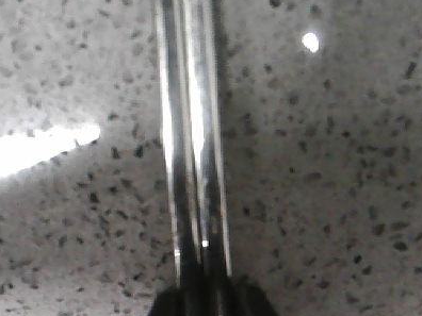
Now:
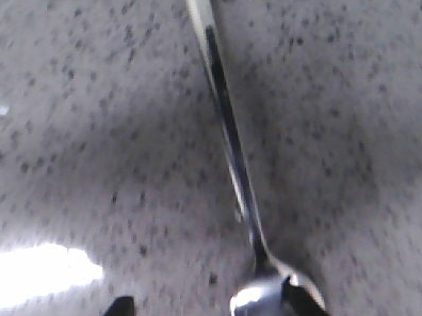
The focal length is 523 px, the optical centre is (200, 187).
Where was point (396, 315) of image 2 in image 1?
out of view
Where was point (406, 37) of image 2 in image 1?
out of view
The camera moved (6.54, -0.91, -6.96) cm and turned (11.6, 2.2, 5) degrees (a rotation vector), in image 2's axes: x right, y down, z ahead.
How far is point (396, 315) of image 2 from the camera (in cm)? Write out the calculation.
In image 1: out of view, so can't triangulate
Depth: about 19.7 cm
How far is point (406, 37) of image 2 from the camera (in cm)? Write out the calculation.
In image 1: out of view, so can't triangulate
Depth: about 18.4 cm
